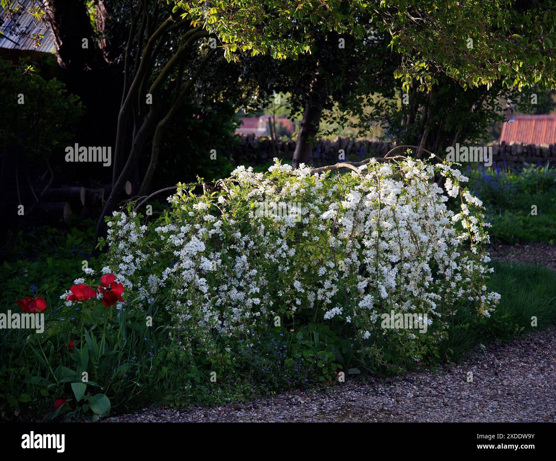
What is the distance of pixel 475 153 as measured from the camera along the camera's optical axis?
7.07m

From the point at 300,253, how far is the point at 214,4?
7.28 feet

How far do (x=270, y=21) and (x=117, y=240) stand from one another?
7.88ft

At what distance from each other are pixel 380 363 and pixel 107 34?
254 inches

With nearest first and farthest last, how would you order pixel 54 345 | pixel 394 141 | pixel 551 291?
pixel 54 345, pixel 551 291, pixel 394 141

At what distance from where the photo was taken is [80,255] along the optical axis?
7.12 m

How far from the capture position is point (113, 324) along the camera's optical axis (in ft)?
13.5

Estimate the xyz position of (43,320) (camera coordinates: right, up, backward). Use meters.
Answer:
(-1.66, -0.63, -4.08)

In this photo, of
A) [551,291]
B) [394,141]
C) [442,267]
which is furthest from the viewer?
[394,141]

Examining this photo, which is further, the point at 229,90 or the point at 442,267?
the point at 229,90

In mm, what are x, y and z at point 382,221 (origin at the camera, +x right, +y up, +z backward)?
(803, 71, -4422)

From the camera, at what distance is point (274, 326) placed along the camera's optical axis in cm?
450

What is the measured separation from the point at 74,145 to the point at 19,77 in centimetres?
208

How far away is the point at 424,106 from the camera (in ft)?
23.8

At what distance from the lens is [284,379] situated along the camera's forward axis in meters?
4.01

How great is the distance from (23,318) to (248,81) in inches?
217

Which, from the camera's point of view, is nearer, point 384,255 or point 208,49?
point 384,255

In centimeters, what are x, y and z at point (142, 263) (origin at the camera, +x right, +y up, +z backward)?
(-104, -25, -441)

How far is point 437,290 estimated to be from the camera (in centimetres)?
511

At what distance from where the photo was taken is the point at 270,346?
4195 mm

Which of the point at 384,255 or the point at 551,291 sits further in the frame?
the point at 551,291

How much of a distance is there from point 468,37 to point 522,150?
10993mm

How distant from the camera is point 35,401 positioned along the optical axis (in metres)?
3.48
